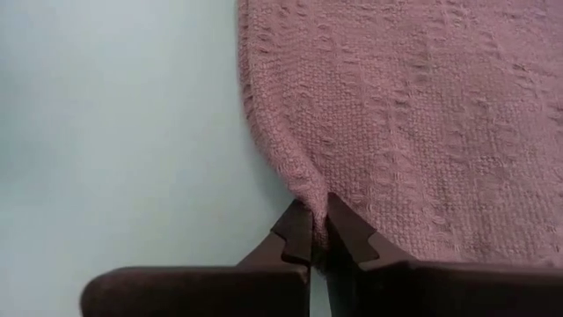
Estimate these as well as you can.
Which is closer to where the photo was taken from, point (28, 51) or point (363, 231)?
=> point (363, 231)
what is distance between point (235, 84) and point (363, 231)
Report lengths in mm.
=> 78
Could you check if point (235, 84) is closer to the camera than 90 millimeters? (yes/no)
=> no
In this picture, how far from the camera is point (479, 195)? Report lengths in mm.
=> 120
Estimate how far from the lens point (404, 198) is. Report lengths in mm.
=> 115
